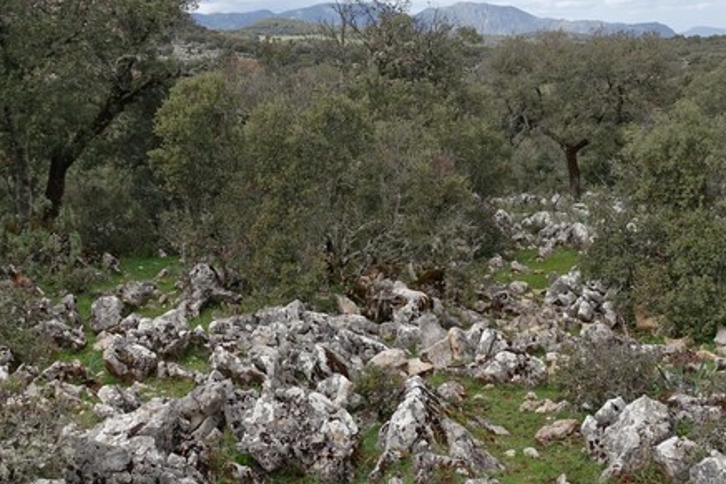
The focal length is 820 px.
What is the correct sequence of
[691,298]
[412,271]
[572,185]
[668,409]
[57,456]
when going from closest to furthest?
[57,456]
[668,409]
[691,298]
[412,271]
[572,185]

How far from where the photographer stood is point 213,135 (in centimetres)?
1965

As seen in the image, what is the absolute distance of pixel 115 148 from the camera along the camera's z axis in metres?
26.0

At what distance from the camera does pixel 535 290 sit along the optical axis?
68.4 feet

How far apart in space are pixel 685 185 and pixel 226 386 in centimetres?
1180

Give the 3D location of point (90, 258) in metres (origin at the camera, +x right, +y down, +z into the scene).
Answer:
(-7.53, 0.44, 22.87)

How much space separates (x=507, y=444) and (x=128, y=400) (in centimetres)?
517

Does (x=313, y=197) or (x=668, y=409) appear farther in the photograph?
(x=313, y=197)

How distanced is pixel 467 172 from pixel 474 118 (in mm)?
3630

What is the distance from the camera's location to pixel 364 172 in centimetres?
1985

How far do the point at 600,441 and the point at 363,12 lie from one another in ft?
94.1

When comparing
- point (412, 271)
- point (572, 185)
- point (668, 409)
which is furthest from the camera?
point (572, 185)

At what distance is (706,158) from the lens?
1820cm

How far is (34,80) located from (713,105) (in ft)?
91.0

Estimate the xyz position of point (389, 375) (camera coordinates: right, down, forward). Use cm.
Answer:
(37, 184, 1155)

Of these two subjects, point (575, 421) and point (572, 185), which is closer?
point (575, 421)

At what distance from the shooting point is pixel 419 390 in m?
10.9

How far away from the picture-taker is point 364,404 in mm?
11288

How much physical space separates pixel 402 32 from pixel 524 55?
35.2 ft

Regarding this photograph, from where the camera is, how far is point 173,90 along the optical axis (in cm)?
1983

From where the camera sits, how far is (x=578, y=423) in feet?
36.6

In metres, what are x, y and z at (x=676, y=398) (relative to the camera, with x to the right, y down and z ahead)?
(4.17, 2.07, 10.99)

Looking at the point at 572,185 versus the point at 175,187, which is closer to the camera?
the point at 175,187
